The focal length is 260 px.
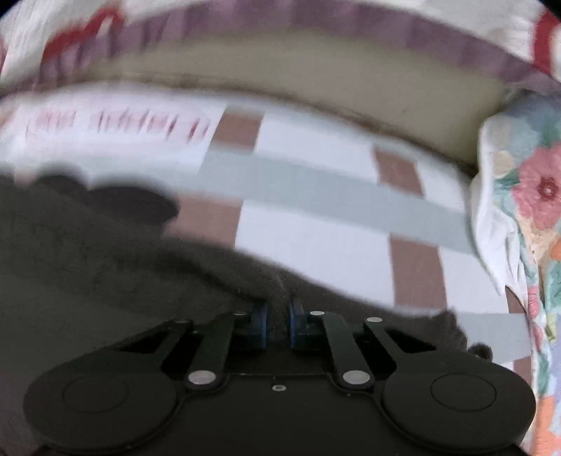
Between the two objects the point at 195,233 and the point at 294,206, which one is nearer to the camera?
the point at 195,233

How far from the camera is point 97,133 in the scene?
0.21 m

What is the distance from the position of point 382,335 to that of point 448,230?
231 mm

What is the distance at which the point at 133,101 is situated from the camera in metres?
0.24

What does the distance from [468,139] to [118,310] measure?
17.40 inches

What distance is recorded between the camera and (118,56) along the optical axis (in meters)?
0.23

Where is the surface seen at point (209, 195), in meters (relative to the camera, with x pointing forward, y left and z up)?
(0.201, 0.056, 0.039)

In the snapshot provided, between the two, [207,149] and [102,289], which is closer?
[102,289]

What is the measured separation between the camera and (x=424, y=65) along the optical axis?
0.21 m

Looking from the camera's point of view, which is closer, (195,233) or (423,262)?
(195,233)

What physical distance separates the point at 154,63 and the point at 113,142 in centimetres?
13.7

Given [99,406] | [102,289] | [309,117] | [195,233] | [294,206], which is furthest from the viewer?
[309,117]

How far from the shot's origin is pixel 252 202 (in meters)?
0.21

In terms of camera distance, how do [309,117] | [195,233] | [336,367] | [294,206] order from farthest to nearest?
[309,117]
[294,206]
[195,233]
[336,367]

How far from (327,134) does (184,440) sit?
29.1 cm

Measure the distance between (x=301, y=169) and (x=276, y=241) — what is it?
0.08 meters

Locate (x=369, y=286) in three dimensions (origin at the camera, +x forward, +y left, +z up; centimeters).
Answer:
(19.3, -7.0, -3.3)

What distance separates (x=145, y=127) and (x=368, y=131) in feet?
0.85

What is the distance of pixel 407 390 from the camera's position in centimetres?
4.9

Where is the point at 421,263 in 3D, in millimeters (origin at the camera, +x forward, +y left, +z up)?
(215, -131, -18)

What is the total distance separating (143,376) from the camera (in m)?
0.05

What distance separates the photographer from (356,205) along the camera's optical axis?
0.23m

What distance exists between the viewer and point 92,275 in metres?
0.13
